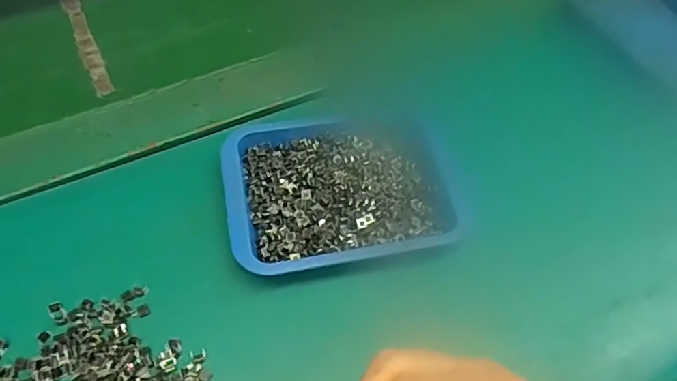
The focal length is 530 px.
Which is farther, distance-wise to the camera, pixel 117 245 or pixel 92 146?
pixel 92 146

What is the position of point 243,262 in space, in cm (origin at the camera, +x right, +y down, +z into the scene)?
(-5.8, 4.4, 32.6)

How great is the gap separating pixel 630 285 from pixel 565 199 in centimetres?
9.0

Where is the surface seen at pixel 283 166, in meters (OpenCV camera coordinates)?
(-0.039, -0.017, 0.375)

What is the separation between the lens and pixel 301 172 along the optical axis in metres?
0.370

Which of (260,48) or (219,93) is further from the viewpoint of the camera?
(260,48)

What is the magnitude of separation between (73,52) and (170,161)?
0.155 metres

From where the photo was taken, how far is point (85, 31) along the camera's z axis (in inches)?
18.21

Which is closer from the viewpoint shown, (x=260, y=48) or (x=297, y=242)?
(x=297, y=242)

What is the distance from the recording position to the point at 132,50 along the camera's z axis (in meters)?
0.457

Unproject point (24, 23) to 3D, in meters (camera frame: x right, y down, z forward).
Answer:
(-0.275, -0.146, 0.465)

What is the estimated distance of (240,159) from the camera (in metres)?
0.374

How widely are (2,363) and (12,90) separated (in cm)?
22.5

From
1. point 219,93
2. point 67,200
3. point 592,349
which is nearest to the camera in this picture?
point 592,349

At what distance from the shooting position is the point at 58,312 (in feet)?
1.057

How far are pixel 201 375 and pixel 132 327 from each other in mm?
53

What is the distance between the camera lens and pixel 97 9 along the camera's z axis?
478mm

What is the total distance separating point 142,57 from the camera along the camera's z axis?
1.488 feet

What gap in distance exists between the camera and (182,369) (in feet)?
1.009

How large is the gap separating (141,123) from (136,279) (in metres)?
0.125

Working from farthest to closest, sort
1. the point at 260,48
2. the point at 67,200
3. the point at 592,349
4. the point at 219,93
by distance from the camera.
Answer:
1. the point at 260,48
2. the point at 219,93
3. the point at 67,200
4. the point at 592,349

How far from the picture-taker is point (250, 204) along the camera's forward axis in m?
0.359

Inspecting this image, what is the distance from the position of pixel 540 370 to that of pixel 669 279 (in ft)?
0.369
